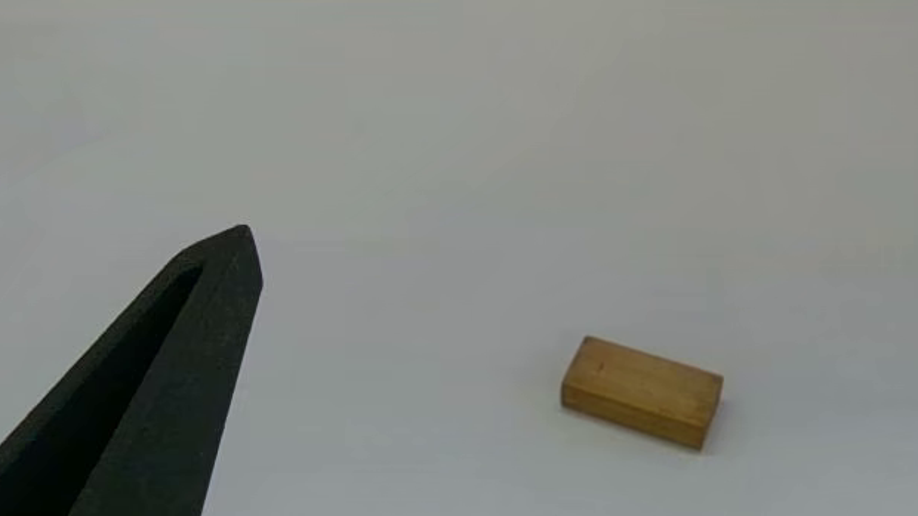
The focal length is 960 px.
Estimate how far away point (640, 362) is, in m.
0.364
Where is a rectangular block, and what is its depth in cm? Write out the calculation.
Location: (640, 389)
Edges: (568, 369), (715, 415)
Apparent size = sqrt((715 - 568)^2 + (415 - 369)^2) = 154 px
True size: about 5.7 cm
Distance from the camera = focal length * true size / apparent size = 960 * 5.7 / 154 = 35.5 cm
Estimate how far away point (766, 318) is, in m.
0.413
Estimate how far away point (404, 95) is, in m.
0.536
